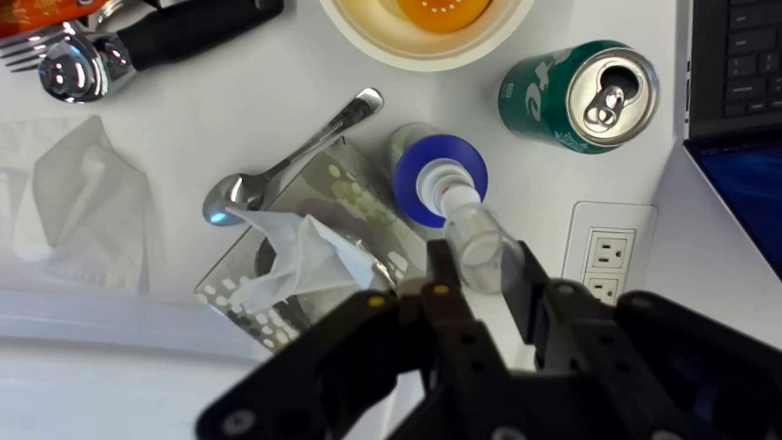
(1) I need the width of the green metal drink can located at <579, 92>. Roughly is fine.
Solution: 6 cm.
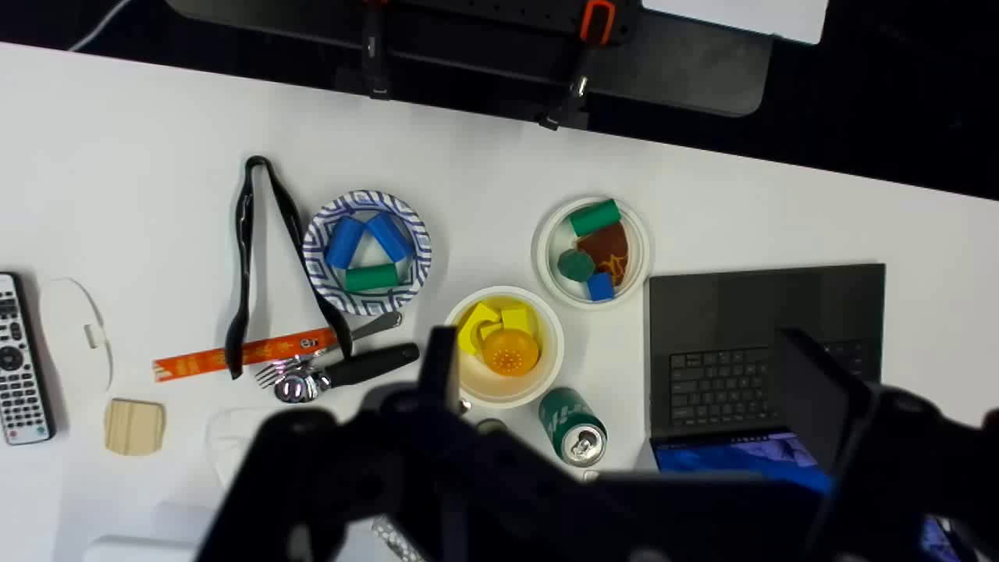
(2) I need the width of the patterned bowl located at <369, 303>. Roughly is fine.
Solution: 15 cm.
